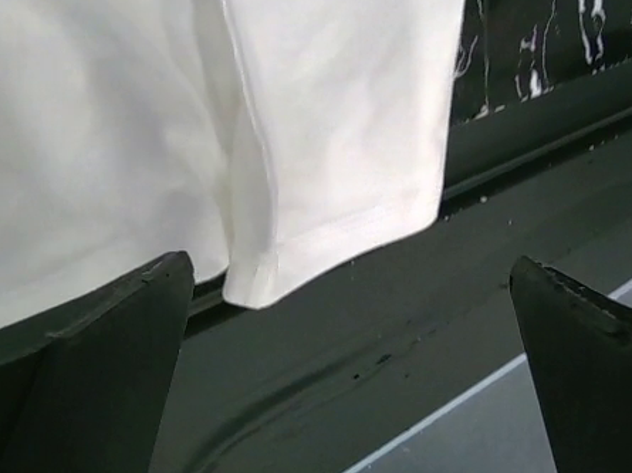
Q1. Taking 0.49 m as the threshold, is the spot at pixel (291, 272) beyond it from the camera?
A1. No

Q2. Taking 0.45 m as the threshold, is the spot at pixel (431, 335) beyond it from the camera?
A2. No

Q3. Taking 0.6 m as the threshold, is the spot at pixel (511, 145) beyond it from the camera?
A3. No

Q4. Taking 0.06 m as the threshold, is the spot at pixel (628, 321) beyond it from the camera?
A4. Yes

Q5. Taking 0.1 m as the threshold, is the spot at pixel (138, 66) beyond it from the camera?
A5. Yes

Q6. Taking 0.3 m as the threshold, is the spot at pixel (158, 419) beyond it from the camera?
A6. No

